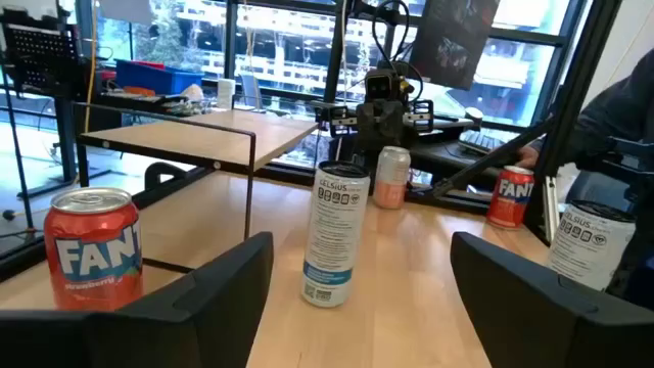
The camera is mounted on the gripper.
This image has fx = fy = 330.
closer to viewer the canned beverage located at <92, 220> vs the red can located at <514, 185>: canned beverage
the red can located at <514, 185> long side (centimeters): 12
